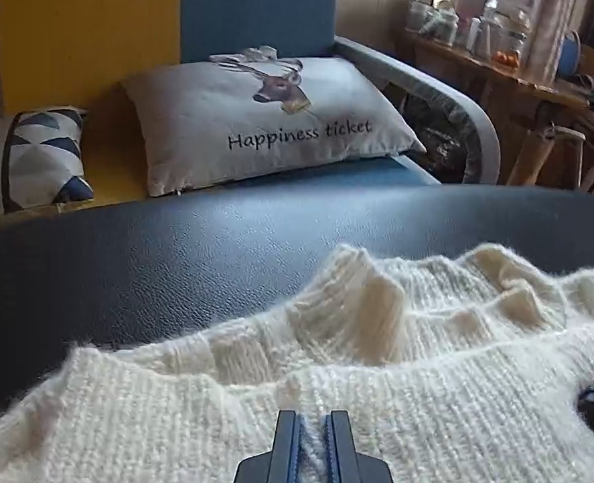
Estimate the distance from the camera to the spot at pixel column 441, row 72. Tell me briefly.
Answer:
Close to 132.9cm.
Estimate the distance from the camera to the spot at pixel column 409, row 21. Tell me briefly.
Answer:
Close to 120.6cm.
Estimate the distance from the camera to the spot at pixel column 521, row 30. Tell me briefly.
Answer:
Close to 114.2cm.
